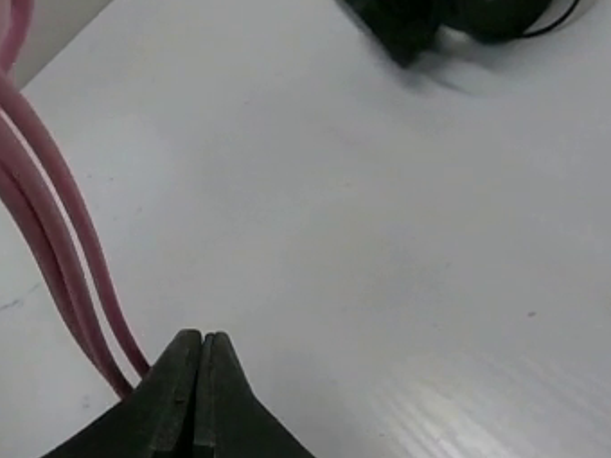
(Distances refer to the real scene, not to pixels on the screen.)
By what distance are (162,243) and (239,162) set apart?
0.067m

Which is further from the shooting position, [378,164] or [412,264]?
[378,164]

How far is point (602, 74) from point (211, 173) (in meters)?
0.217

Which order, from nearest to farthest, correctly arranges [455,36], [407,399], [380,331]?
1. [407,399]
2. [380,331]
3. [455,36]

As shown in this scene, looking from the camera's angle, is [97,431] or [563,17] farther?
[563,17]

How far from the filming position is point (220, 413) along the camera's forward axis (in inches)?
3.78

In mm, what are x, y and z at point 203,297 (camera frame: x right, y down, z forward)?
(-54, 36, 369)

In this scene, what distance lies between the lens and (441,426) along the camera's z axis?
0.267m

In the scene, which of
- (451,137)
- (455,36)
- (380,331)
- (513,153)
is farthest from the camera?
(455,36)

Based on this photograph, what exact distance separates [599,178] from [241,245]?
17.5cm

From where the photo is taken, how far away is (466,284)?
0.299m

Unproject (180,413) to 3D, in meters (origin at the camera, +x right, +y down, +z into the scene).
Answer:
(-0.017, 0.026, 0.096)

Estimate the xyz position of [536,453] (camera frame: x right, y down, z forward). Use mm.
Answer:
(78, 77, 246)

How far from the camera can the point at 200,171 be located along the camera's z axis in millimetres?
436

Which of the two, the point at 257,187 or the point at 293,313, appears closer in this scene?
the point at 293,313

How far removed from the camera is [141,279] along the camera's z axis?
40.2cm

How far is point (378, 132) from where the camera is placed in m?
0.381

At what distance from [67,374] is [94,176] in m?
0.164

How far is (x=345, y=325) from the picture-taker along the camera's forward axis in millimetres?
315

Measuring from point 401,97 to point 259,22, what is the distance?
16.5 centimetres

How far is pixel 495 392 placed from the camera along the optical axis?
26.6cm

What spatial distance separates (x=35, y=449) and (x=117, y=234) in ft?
0.467

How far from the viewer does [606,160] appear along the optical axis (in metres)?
0.305
